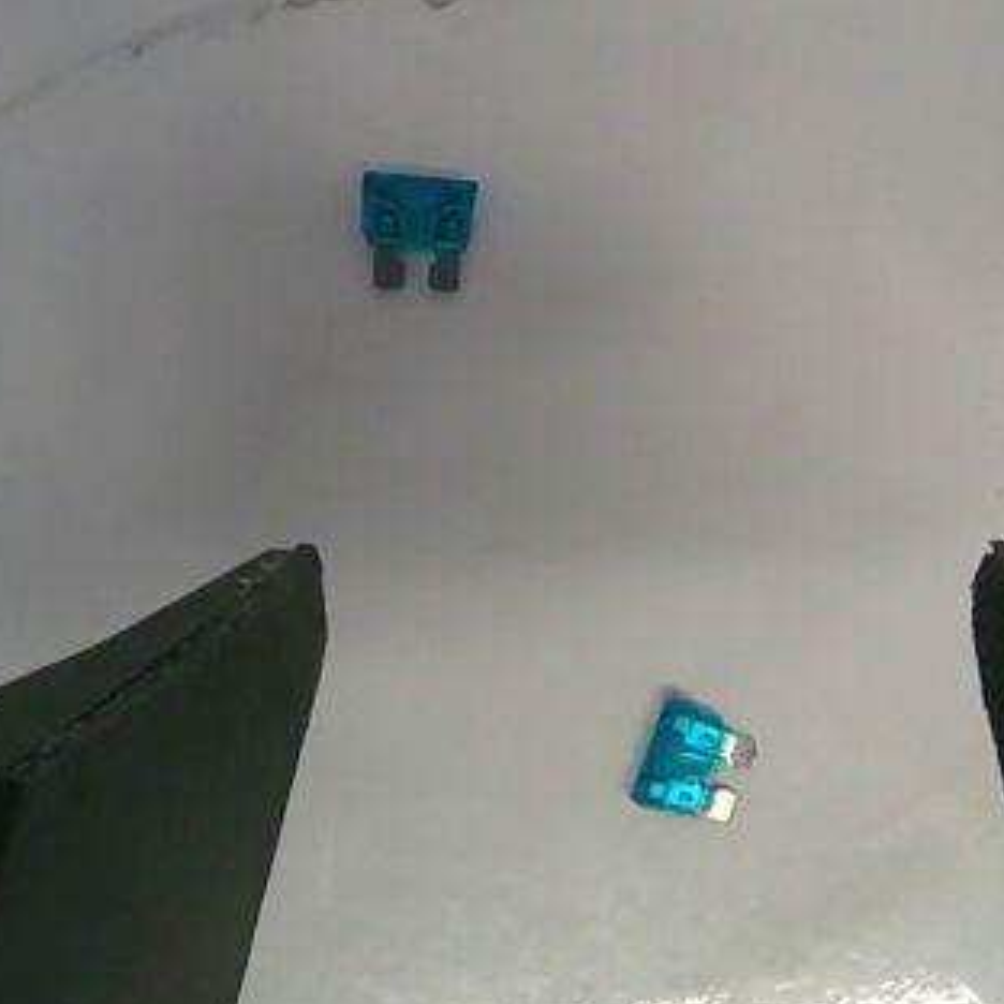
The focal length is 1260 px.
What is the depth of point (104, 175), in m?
0.198
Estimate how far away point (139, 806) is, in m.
0.098
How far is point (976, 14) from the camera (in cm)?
24.9
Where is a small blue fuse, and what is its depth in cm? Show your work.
Location: (693, 744)
Edges: (676, 812), (717, 711)
Span in the image = √((717 − 676)² + (812 − 711)²) = 109 px
Real span ≈ 1.9 cm
Distance from the camera = focal length × real span ÷ span in the image = 1260 × 1.9 ÷ 109 = 22.0 cm
